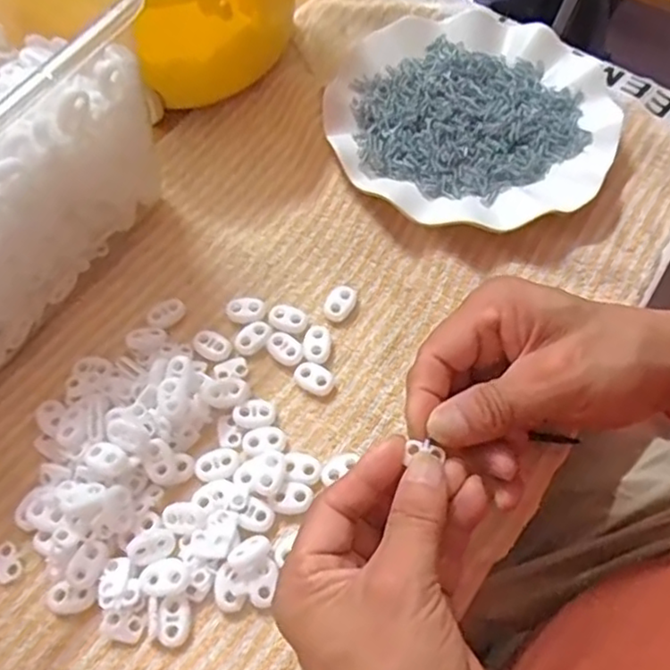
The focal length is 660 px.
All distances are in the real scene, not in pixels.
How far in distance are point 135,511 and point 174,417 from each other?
0.160 ft

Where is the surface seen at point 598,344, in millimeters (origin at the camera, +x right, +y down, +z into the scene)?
(110, 4, 273)

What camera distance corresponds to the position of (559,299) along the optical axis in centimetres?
28.3

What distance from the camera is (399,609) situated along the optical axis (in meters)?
0.231

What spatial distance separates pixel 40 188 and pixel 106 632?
0.207 metres

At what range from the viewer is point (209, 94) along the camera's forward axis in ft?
1.443

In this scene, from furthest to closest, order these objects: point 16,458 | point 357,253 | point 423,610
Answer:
point 357,253, point 16,458, point 423,610

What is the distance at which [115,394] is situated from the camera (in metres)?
0.346

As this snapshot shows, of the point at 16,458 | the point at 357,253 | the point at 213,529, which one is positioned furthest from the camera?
the point at 357,253

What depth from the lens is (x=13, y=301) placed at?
335 mm

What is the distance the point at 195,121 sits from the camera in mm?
448

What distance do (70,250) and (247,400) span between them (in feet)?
0.416

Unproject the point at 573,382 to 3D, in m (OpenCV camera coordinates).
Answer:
(0.098, 0.020, 0.269)

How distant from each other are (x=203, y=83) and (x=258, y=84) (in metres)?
0.047

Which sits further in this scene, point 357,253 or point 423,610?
point 357,253

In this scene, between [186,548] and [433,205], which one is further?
[433,205]

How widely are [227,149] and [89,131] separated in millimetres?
134

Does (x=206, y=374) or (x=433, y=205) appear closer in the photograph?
(x=206, y=374)

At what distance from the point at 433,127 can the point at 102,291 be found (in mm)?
233

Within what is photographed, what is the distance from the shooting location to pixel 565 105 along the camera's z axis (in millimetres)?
430

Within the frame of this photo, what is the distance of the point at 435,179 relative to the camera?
0.408m

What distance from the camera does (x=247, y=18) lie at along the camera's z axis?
1.288ft

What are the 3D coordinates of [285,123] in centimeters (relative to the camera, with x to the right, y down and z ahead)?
(-3.4, -14.5, 45.3)
